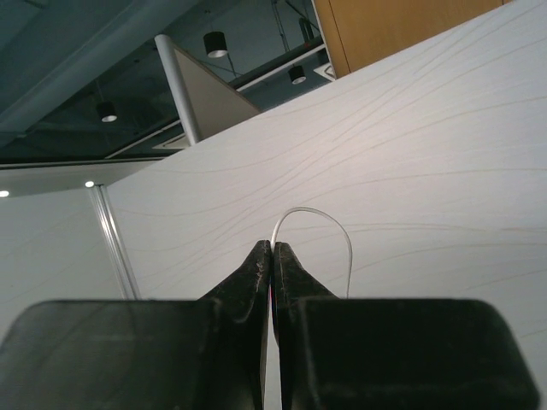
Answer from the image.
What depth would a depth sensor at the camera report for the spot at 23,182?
Roughly 3.60 meters
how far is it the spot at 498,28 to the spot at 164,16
Roughly 2.97 meters
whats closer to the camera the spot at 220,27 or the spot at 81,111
The spot at 220,27
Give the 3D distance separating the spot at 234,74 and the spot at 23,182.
Roughly 2.59 meters
